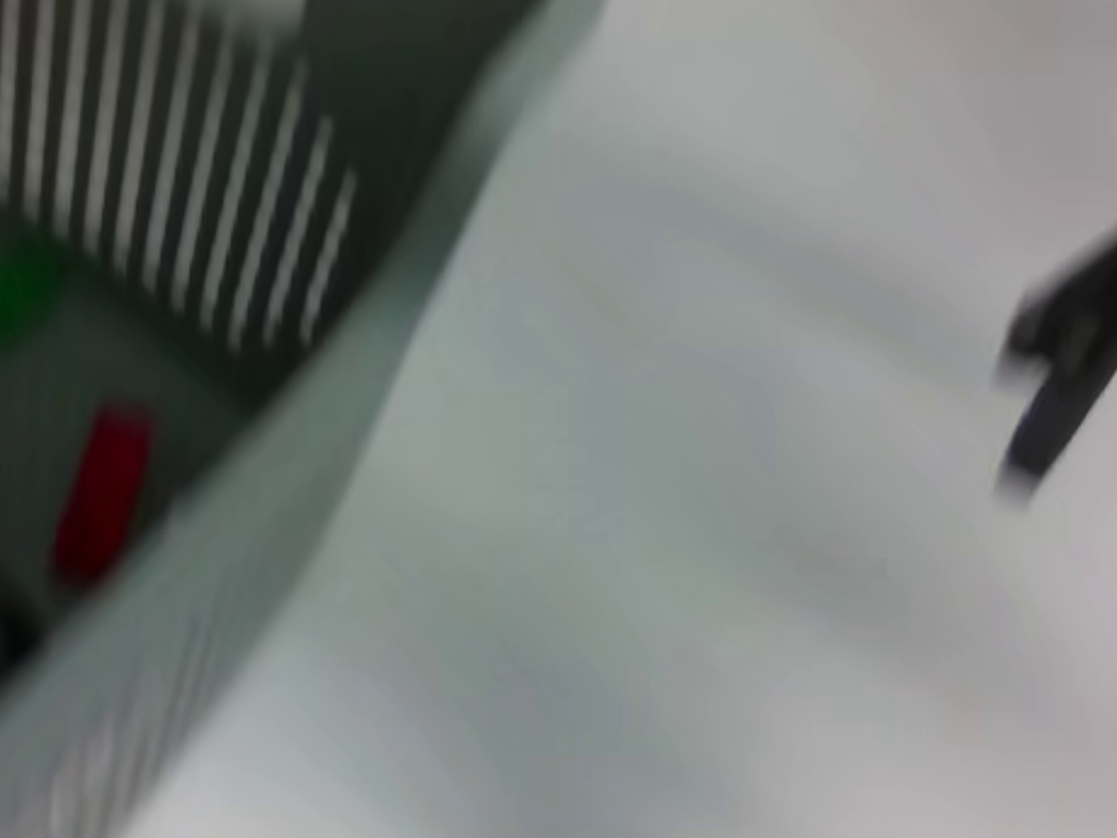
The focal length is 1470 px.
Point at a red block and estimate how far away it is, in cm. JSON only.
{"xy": [100, 513], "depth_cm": 36.5}
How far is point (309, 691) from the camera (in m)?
0.375
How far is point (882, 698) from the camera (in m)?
0.415
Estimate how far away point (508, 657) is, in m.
0.394
